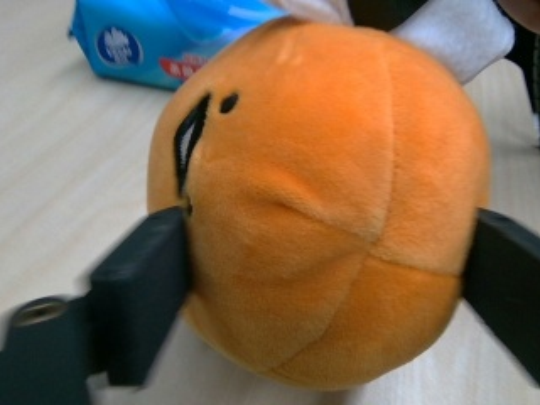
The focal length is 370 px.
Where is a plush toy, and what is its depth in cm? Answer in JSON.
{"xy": [318, 159], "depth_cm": 7.0}
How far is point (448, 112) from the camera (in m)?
0.077
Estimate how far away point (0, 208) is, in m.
0.196
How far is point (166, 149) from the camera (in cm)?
9.3
